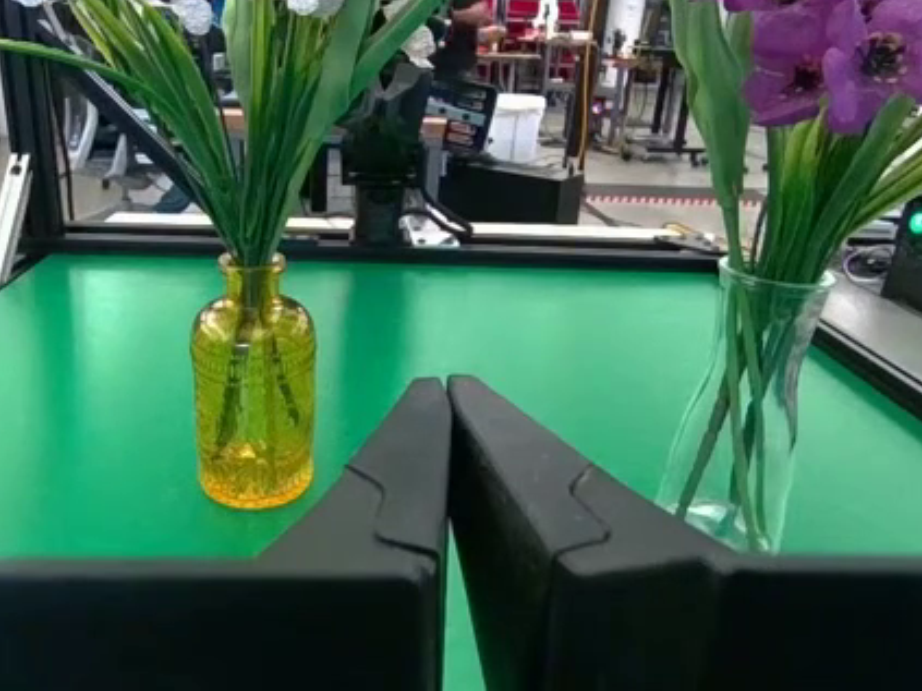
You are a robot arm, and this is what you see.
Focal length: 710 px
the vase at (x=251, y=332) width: 58 mm
